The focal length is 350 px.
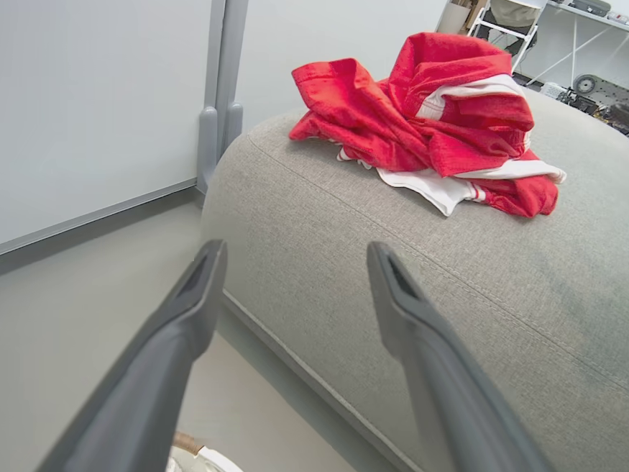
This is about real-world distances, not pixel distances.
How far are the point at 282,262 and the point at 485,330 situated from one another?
20.8cm

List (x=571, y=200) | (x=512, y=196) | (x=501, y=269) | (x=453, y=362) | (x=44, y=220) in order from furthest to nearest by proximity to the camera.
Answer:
(x=44, y=220) → (x=571, y=200) → (x=512, y=196) → (x=501, y=269) → (x=453, y=362)

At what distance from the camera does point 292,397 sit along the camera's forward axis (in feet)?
1.712

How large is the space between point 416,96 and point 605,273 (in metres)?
0.245

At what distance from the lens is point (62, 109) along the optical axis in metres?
0.456

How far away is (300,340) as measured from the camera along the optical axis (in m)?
0.427

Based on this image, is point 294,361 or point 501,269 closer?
point 501,269

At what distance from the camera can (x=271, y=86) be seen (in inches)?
30.53

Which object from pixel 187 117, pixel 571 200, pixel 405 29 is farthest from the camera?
pixel 405 29

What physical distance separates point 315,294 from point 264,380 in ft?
0.753

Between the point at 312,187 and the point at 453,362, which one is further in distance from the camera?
the point at 312,187

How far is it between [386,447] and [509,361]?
20.7cm

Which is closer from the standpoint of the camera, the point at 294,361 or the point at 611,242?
the point at 611,242

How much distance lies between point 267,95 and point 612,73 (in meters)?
3.455

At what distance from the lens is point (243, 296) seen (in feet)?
1.535

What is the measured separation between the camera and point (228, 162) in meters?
0.432

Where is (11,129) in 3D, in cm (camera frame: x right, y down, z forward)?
(-39.5, -14.0, 41.7)

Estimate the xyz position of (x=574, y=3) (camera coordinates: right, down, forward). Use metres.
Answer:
(2.183, -1.955, 2.950)

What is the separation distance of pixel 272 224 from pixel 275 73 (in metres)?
0.509

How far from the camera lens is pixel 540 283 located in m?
0.319

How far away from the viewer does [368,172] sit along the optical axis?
382 mm

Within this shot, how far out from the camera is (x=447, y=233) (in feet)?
1.121

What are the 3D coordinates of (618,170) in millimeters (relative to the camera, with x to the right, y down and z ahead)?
(491, -106, 582)
